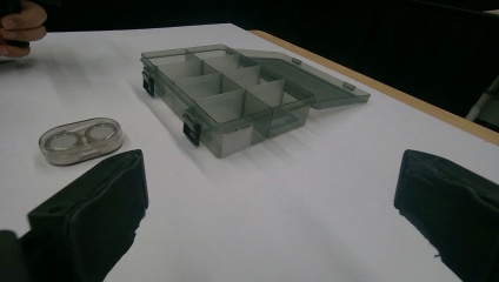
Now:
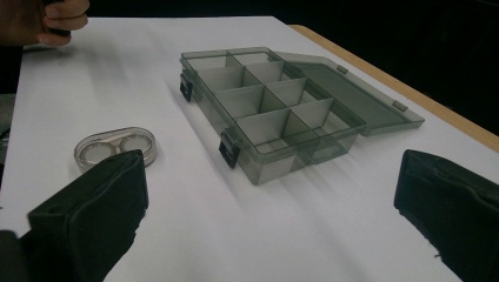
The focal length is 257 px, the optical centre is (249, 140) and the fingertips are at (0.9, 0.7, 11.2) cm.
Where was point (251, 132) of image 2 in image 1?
[211, 111]
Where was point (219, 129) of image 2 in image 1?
[181, 114]
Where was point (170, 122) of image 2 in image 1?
[134, 115]
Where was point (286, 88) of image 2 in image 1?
[242, 74]
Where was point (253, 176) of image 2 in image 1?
[216, 150]
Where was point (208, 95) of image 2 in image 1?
[169, 85]
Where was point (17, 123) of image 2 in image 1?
out of view
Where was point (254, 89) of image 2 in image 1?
[213, 77]
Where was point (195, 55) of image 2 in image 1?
[156, 55]
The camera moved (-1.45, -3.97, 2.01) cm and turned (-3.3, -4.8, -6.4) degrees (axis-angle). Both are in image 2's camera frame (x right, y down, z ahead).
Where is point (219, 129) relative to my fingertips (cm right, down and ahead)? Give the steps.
Match in image 1: (181, 114)
Lens distortion: small
Without the rotation = (181, 114) rotated by (3.3, 4.8, 6.4) degrees = (207, 93)
Shift in y = 93 - 129 = -36 px
Pixels from centre = 93 - 140 = -47 px
Depth = (focal length * move down - pixels from centre * move ahead) / shift = (257 * (-3.97) - (-47) * 2.01) / (-36) = (-1020.29 - (-94.47)) / (-36) = -925.82 / (-36) = 25.7 cm
Right of the camera = (x - centre x) * depth / focal length = (219 - 249) * 25.7 / 257 = -3.0 cm
Down from the camera = (y - centre y) * depth / focal length = (129 - 140) * 25.7 / 257 = -1.1 cm
Offset = (right, down, depth) - fingertips = (-3.0, -1.1, 25.7) - (0.9, 0.7, 11.2) = (-3.9, -1.8, 14.5) cm
Is that point where the fingertips would close? no
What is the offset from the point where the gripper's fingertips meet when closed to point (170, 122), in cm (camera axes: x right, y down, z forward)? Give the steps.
Match in image 1: (134, 115)
Lens distortion: small
Without the rotation = (134, 115) rotated by (3.3, 4.8, 6.4) degrees = (162, 90)
Shift in y = 90 - 122 = -32 px
Pixels from centre = 90 - 140 = -50 px
Depth = (focal length * move down - pixels from centre * move ahead) / shift = (257 * (-3.97) - (-50) * 2.01) / (-32) = (-1020.29 - (-100.5)) / (-32) = -919.79 / (-32) = 28.7 cm
Right of the camera = (x - centre x) * depth / focal length = (170 - 249) * 28.7 / 257 = -8.8 cm
Down from the camera = (y - centre y) * depth / focal length = (122 - 140) * 28.7 / 257 = -2.0 cm
Offset = (right, down, depth) - fingertips = (-8.8, -2.0, 28.7) - (0.9, 0.7, 11.2) = (-9.7, -2.7, 17.5) cm
Is that point where the fingertips would close? no
